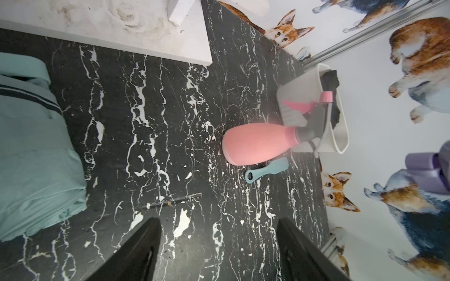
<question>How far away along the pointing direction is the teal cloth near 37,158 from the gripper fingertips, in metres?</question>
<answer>0.054 metres along the approach axis.</answer>
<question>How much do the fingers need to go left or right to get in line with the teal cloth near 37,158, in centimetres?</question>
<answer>16.2 centimetres to the left to line up with the teal cloth near 37,158.</answer>
